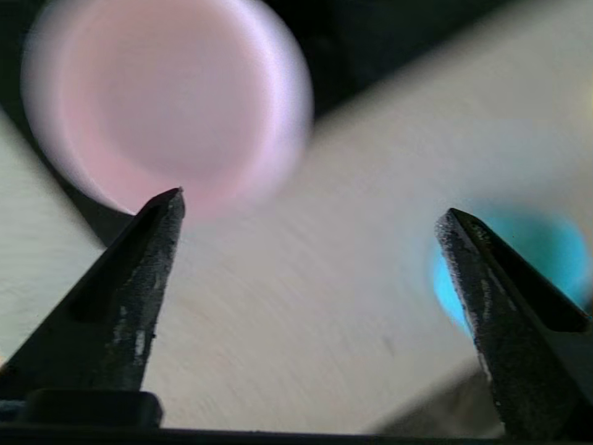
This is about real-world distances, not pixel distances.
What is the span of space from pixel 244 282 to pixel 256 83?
14.0 cm

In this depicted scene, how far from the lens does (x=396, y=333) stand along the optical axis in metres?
0.36

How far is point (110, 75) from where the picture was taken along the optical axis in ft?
0.76

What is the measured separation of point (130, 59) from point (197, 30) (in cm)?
4.3

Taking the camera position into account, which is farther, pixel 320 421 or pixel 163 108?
pixel 320 421

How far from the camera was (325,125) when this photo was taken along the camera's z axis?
0.28 metres

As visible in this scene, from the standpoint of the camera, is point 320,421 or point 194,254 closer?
point 194,254

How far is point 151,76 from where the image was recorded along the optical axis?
0.24m

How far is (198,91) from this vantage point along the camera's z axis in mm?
248

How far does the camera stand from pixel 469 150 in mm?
325

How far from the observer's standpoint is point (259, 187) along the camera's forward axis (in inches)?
11.09

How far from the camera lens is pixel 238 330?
30.9cm

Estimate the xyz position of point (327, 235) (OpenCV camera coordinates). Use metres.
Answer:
(0.023, 0.010, 0.310)

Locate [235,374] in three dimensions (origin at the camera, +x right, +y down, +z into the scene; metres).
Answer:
(-0.050, 0.123, 0.321)

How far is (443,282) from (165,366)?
24.2 cm

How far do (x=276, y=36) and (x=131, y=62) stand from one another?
9.1 centimetres
